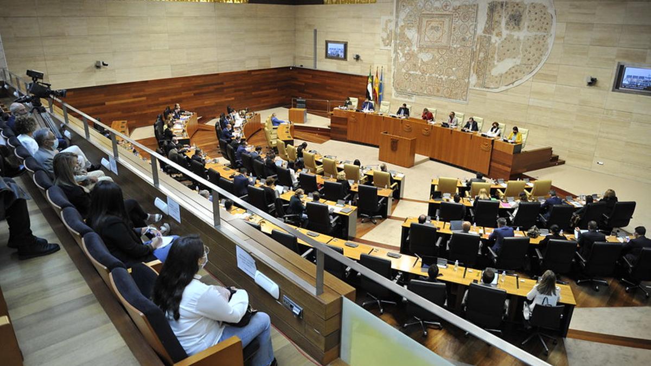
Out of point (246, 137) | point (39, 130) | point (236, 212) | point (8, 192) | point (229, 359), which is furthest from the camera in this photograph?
point (246, 137)

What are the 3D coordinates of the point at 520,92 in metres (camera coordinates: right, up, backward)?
(5.86, 2.72, -13.07)

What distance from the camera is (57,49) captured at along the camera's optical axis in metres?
13.0

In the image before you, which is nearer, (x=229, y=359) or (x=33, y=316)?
(x=229, y=359)

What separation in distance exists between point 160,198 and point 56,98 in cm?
427

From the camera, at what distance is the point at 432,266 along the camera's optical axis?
562 centimetres

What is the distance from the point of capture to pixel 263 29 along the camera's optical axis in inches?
716

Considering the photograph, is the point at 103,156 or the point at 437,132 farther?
the point at 437,132

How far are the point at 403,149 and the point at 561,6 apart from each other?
223 inches

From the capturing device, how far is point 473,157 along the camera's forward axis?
12.0 metres

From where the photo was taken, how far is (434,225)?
7551 millimetres

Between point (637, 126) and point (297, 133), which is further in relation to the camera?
point (297, 133)

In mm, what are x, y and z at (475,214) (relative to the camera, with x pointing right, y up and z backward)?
(2848, -597, -8258)

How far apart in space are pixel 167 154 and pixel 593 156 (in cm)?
1133

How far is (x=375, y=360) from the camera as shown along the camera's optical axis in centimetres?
258

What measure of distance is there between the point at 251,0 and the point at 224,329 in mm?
16976

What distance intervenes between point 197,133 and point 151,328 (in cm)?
1427

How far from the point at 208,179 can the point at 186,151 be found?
7.39ft

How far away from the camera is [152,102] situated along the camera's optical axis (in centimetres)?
1552

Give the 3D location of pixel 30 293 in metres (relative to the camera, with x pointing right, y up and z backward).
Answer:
(-2.29, -0.86, -3.37)

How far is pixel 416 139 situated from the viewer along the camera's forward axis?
12.9 meters

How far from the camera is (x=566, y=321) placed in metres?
5.56

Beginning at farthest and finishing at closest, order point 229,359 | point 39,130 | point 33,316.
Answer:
point 39,130
point 33,316
point 229,359
